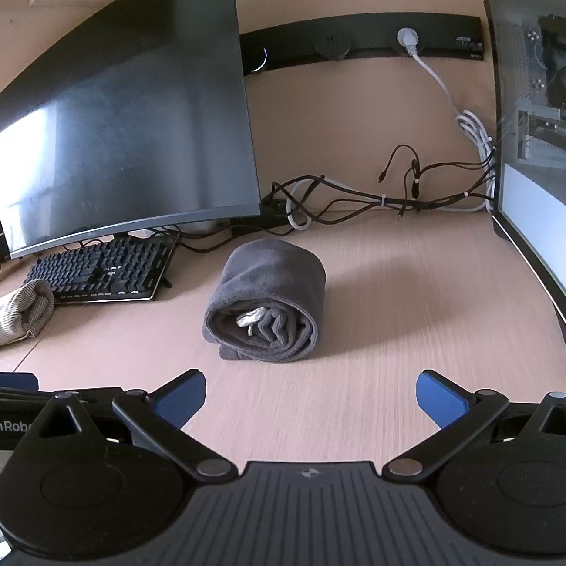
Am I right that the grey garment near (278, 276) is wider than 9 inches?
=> No.
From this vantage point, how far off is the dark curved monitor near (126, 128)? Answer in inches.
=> The dark curved monitor near (126, 128) sits about 15.2 inches away.
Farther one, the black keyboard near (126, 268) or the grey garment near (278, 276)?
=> The black keyboard, by depth.
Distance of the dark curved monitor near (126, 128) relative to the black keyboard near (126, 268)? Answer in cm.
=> Estimated: 22.3 centimetres.
